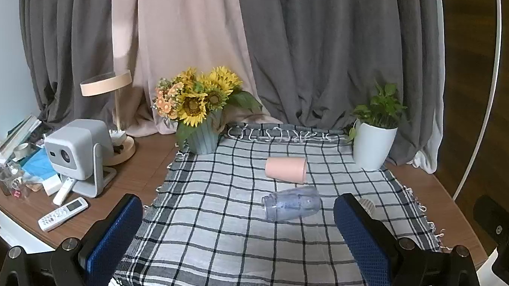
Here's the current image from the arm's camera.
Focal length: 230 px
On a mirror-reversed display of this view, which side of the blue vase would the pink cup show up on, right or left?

left

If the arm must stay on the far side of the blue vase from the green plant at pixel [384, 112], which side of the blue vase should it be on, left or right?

left

